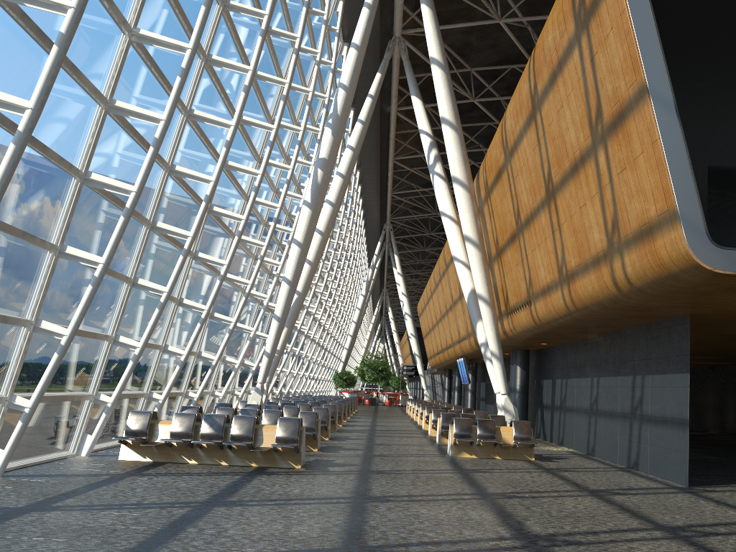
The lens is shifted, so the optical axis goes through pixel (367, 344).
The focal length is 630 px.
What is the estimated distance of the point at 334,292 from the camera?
118 ft

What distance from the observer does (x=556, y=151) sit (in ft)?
37.3

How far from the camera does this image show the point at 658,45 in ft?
25.8

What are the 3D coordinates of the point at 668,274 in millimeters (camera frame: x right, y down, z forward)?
(4005, -942, 8458)

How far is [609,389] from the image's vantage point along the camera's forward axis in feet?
49.3

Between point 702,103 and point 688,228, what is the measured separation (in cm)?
793

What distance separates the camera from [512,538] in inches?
257

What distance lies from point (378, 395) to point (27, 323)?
4710 centimetres

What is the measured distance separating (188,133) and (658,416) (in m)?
10.7

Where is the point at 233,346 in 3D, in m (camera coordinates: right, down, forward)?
(-4.45, 0.07, 21.03)

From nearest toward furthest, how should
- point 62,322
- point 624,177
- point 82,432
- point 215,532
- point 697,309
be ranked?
point 215,532, point 624,177, point 62,322, point 697,309, point 82,432

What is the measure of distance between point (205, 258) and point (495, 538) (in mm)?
10187

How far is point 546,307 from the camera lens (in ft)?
46.0

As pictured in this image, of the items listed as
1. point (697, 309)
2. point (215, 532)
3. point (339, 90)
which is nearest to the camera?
point (215, 532)

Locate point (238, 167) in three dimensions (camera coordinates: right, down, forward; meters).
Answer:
(-2.98, -4.08, 14.54)

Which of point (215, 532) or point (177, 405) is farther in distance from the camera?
point (177, 405)

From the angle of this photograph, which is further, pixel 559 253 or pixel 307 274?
pixel 307 274

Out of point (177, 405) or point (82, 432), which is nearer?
point (82, 432)

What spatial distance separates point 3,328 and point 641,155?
873 centimetres

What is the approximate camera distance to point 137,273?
39.5 feet

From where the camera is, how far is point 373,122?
3020 centimetres

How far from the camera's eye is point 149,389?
14298mm

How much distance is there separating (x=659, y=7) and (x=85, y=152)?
32.0 ft
